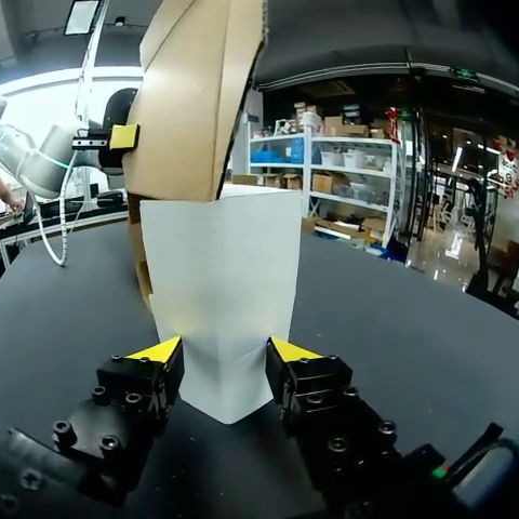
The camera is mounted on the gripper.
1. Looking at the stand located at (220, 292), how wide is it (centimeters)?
7.5 centimeters.
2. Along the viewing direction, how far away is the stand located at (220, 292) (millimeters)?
85 millimeters.
